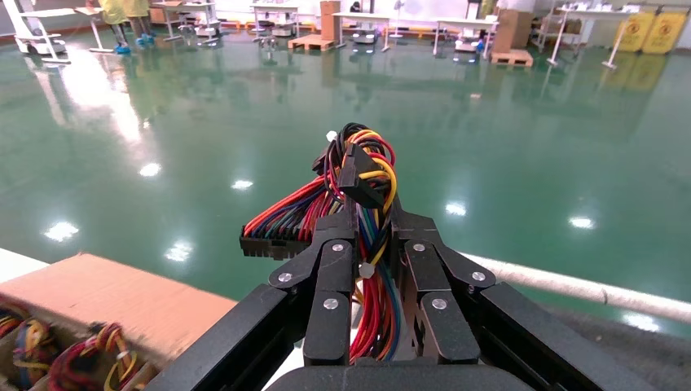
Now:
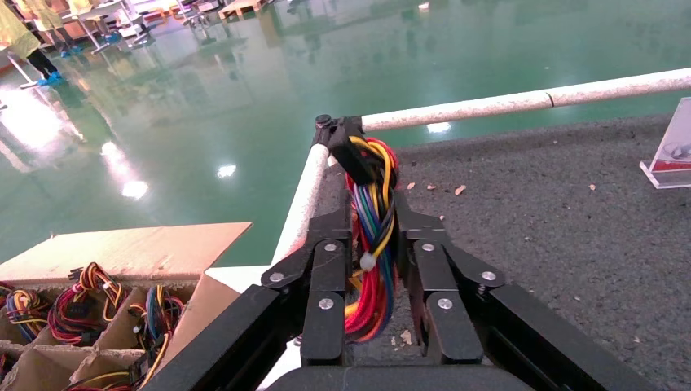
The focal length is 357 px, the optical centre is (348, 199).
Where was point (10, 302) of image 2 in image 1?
[21, 336]
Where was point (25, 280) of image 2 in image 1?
[43, 308]
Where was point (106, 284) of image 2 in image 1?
[121, 354]
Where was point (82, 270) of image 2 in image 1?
[103, 326]
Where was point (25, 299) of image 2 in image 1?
[37, 336]
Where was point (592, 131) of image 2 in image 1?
[638, 340]
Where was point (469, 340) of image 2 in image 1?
on the gripper
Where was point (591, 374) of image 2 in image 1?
on the gripper
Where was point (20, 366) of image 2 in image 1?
out of view
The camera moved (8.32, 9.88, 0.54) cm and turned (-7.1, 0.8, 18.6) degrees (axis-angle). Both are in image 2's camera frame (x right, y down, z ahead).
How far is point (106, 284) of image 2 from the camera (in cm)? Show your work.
In image 1: (121, 354)
Lens distortion: small
Corrected for the turn = (121, 354) rotated by (7.1, -0.8, -18.6) degrees = (179, 366)
Disparity in y = 366 - 284 = 82 px
Pixels from centre = 366 - 199 = 167 px
Depth = (focal length × move down - pixels from centre × move ahead) / disparity = (357 × 9.88 - 167 × 0.54) / 82 = (3527.16 - 90.18) / 82 = 3436.98 / 82 = 41.9 cm
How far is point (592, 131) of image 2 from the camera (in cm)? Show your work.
In image 1: (638, 340)
Lens distortion: small
Corrected for the turn = (638, 340) rotated by (7.1, -0.8, -18.6) degrees = (645, 197)
Disparity in y = 197 - 131 = 66 px
Pixels from centre = 197 - 199 = -2 px
Depth = (focal length × move down - pixels from centre × move ahead) / disparity = (357 × 9.88 - (-2) × 0.54) / 66 = (3527.16 - (-1.08)) / 66 = 3528.24 / 66 = 53.5 cm
